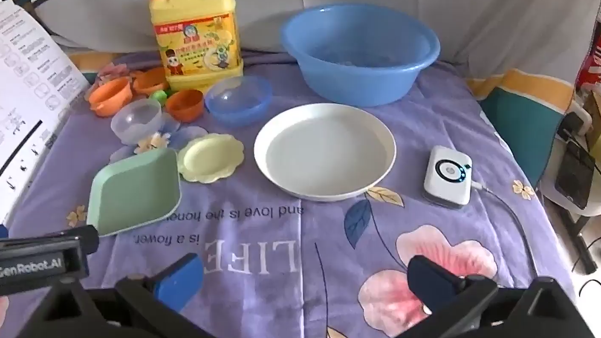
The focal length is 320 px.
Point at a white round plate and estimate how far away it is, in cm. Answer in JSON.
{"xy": [322, 152], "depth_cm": 43.0}
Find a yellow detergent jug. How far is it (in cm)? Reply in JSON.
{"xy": [196, 31], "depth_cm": 46.4}
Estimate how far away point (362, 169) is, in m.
0.404
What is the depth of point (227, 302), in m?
0.288
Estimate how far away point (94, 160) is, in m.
0.442
